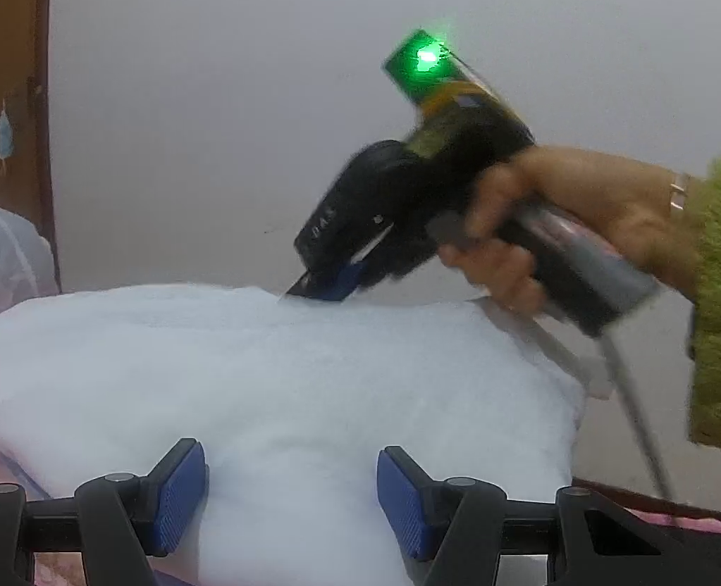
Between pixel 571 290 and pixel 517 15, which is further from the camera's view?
pixel 517 15

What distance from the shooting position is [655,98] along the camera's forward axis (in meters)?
0.836

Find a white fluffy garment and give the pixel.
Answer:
(254, 379)

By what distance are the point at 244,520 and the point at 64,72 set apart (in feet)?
5.541

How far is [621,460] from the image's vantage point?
104.0cm

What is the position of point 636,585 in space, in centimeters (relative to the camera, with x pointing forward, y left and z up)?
(6.2, -4.2, -4.1)

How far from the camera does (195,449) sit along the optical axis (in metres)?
0.127

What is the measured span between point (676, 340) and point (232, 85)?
1112mm

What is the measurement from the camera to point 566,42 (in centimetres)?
87.1

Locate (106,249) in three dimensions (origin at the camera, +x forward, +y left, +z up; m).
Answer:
(1.479, 0.761, 0.143)

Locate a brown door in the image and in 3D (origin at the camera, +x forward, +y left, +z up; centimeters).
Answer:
(4,47), at (143.1, 121.9, 92.0)

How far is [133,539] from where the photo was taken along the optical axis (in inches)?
2.89

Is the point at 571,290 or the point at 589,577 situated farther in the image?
the point at 571,290

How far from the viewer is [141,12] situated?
1.193m

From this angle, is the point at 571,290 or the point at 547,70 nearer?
the point at 571,290

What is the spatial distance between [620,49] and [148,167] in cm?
116.4

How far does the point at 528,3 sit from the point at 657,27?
255 mm

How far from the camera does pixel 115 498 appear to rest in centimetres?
8.7

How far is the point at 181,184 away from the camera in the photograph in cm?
129.3
